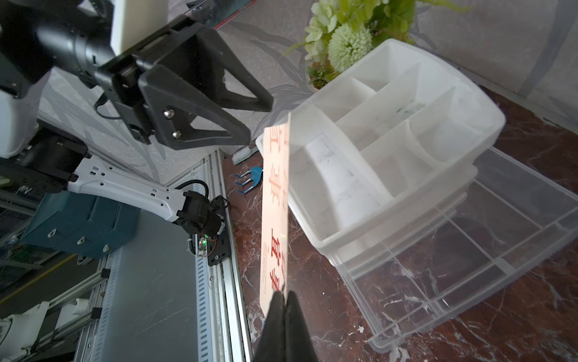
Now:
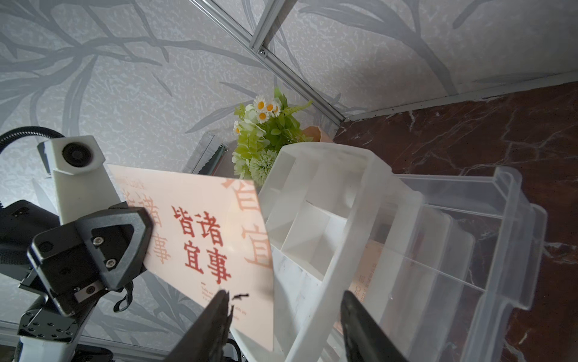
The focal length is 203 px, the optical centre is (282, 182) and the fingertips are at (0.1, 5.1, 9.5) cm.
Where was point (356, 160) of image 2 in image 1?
[480, 115]
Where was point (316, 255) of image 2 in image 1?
[377, 170]
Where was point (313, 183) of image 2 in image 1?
[424, 110]
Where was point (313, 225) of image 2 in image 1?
[393, 145]
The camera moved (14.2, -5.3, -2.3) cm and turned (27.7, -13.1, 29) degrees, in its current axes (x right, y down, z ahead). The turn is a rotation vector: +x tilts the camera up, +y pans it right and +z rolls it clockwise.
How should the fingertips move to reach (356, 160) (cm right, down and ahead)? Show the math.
In image 1: (480, 115)
Lens distortion: small
With the camera's turn undone = (480, 115) rotated by (-27.7, 13.1, -29) degrees = (503, 102)
Parallax in x = 503 - 356 = 147 px
Pixels from centre = 503 - 282 = 221 px
Depth = (focal length × move right - pixels from centre × move ahead) / parallax = (203 × 14.2 - 221 × (-2.3)) / 147 = (2882.6 - (-508.3)) / 147 = 3390.9 / 147 = 23.1 cm
Right of the camera ≈ 8.5 cm
Down from the camera ≈ -2.3 cm
Offset = (right, down, depth) - fingertips = (8.5, -2.3, 23.1) - (0.1, 5.1, 9.5) = (8.4, -7.4, 13.6) cm
Between the fingers? no
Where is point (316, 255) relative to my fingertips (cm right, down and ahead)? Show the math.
In image 1: (377, 170)
Lens distortion: small
With the camera's turn undone = (377, 170) rotated by (-27.7, 13.1, -29) degrees = (449, 206)
Parallax in x = 449 - 316 = 133 px
Pixels from centre = 449 - 282 = 167 px
Depth = (focal length × move right - pixels from centre × move ahead) / parallax = (203 × 14.2 - 167 × (-2.3)) / 133 = (2882.6 - (-384.1)) / 133 = 3266.7 / 133 = 24.6 cm
Right of the camera ≈ 4.1 cm
Down from the camera ≈ 8.2 cm
Offset = (right, down, depth) - fingertips = (4.1, 8.2, 24.6) - (0.1, 5.1, 9.5) = (4.0, 3.1, 15.1) cm
Between the fingers? no
